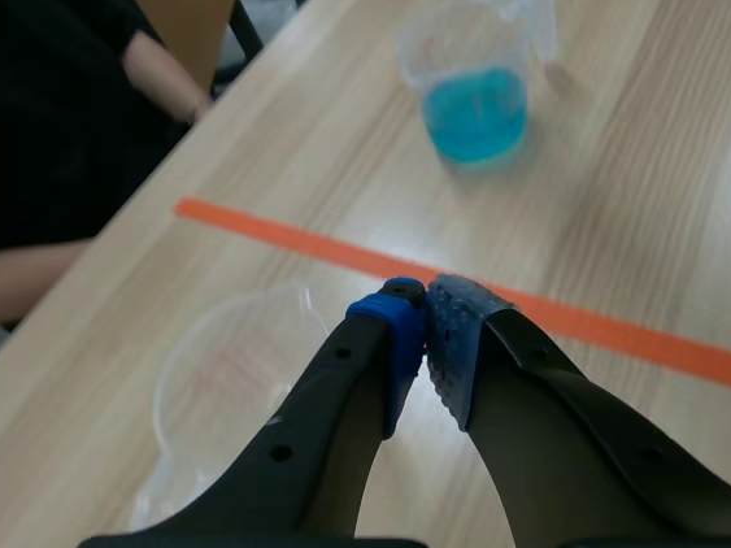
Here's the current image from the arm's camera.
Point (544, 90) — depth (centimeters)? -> 40.9 cm
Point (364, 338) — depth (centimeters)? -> 9.8 cm
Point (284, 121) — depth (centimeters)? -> 49.9 cm
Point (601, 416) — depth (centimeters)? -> 7.3 cm
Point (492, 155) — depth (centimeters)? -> 38.0 cm
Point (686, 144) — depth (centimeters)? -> 33.7 cm
